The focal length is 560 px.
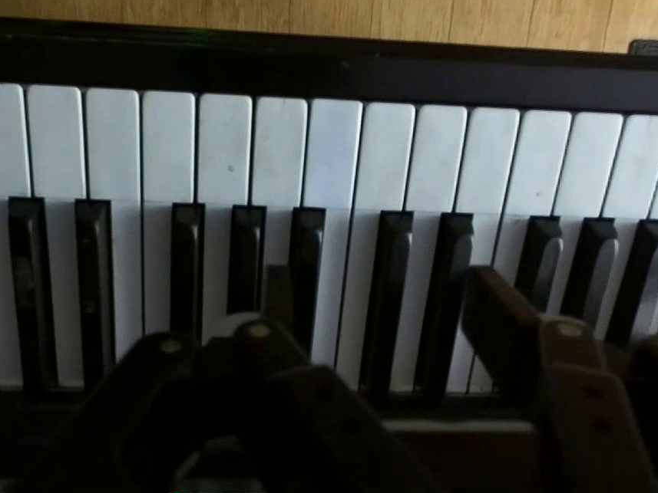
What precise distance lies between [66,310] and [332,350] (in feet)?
0.425

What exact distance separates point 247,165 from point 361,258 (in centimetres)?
6.9

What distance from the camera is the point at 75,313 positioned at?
255 mm

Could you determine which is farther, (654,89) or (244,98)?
(654,89)

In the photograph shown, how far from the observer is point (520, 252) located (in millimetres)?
278

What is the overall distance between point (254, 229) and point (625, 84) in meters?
0.174

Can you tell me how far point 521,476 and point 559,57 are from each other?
0.724ft

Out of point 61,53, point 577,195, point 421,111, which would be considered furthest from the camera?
point 577,195

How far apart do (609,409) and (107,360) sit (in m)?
0.223

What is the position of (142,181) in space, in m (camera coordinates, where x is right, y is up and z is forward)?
(-0.082, 0.029, 0.240)

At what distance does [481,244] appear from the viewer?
0.897 ft

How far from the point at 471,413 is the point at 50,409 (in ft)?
0.677

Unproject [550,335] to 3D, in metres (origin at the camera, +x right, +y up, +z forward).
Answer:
(0.048, -0.019, 0.128)

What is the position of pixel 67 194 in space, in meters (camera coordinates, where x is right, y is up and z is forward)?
(-0.114, 0.023, 0.236)

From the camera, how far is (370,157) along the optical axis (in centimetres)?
25.1

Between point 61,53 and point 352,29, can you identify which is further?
point 352,29

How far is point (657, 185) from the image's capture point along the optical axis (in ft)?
0.907

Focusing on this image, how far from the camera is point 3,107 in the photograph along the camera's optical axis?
0.221 metres

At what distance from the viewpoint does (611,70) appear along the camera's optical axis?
257mm

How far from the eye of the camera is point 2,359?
0.846ft

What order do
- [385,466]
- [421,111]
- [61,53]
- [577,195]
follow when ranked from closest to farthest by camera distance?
[385,466] → [61,53] → [421,111] → [577,195]

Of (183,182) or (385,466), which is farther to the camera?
(183,182)

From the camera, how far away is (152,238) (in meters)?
0.249
